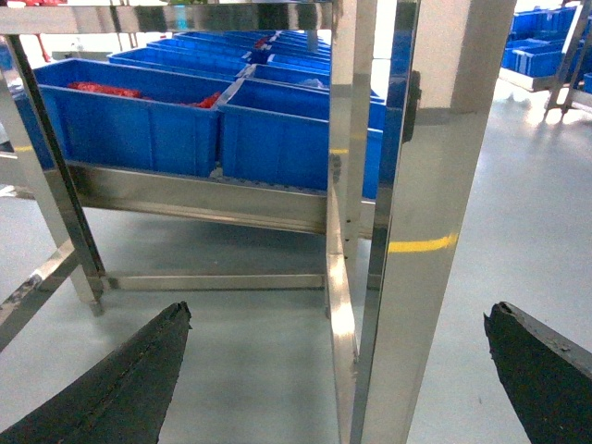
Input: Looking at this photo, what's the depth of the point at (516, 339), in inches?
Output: About 3.4 inches from the camera.
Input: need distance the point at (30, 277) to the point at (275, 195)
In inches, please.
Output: About 20.3 inches, straight-line.
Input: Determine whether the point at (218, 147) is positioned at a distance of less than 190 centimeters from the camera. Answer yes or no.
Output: Yes
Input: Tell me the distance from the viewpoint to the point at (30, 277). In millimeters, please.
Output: Close to 709 millimeters.
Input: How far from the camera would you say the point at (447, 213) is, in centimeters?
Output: Approximately 18.7 centimeters.
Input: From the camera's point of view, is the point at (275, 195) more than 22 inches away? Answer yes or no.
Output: Yes
